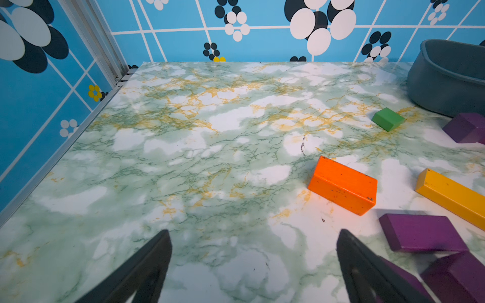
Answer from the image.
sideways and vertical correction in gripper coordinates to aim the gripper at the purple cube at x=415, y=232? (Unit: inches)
5.9 inches to the right, then 2.1 inches down
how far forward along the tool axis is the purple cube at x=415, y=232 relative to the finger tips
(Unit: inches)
1.6 inches
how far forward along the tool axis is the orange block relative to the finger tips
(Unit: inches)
2.9 inches
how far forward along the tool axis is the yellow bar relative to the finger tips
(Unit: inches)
3.0 inches
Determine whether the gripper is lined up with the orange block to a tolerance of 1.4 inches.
no
